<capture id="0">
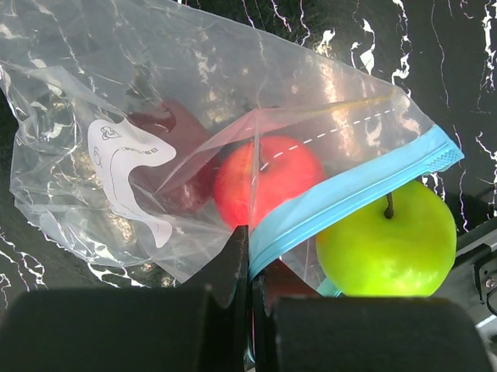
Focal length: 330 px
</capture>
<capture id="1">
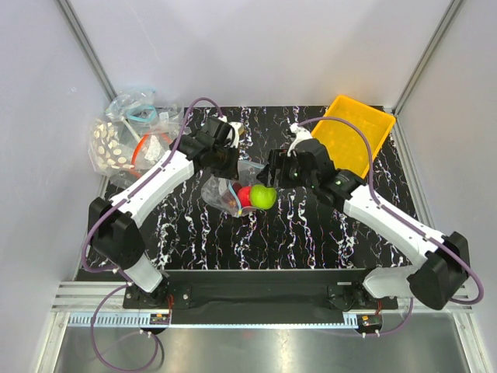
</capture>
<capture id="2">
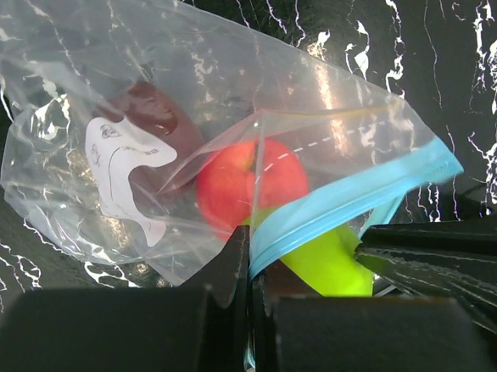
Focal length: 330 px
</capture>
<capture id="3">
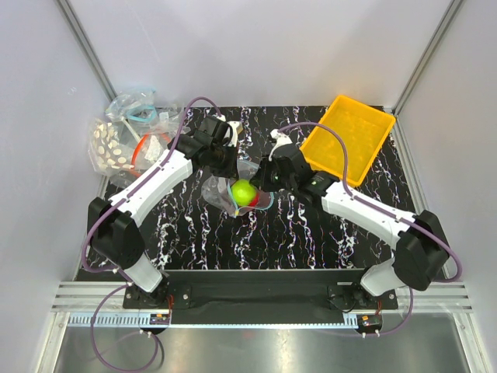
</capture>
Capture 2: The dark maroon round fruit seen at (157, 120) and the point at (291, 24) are 14 cm apart.
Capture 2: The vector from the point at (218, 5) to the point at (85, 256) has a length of 24 cm.
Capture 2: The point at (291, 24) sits 29 cm from the camera.
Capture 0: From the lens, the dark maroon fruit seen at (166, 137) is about 28 cm away.
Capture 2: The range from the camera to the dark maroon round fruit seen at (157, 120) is 28 cm.
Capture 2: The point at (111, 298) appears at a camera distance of 4 cm.
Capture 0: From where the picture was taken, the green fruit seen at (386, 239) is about 17 cm away.
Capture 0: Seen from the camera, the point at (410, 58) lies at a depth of 33 cm.
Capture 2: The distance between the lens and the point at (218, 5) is 27 cm.
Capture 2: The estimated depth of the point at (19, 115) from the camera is 25 cm.
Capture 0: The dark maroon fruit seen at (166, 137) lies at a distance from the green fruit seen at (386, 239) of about 19 cm.
